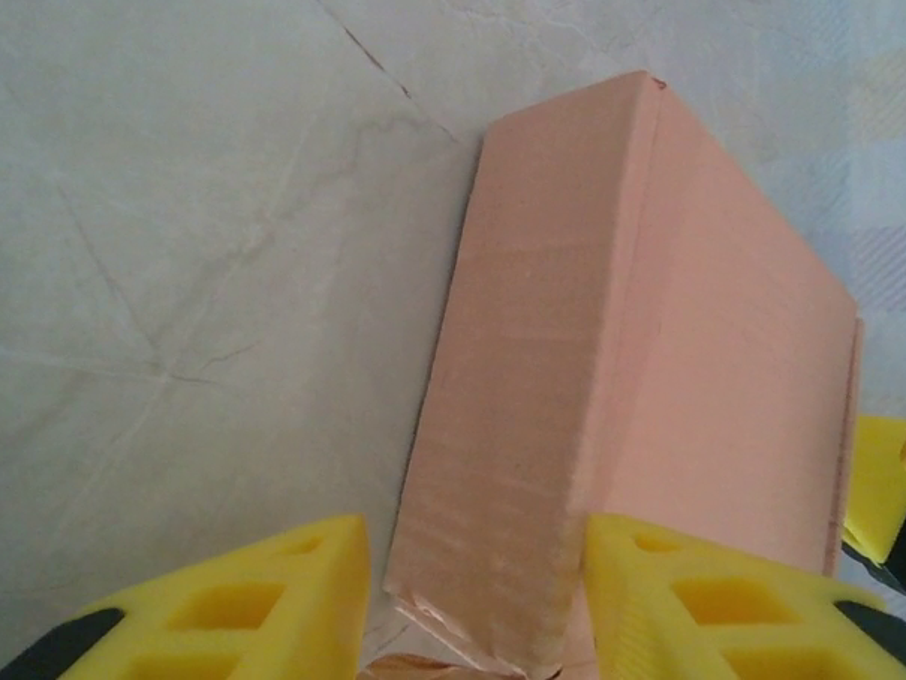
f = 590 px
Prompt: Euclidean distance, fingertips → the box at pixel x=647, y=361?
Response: 1.7 in.

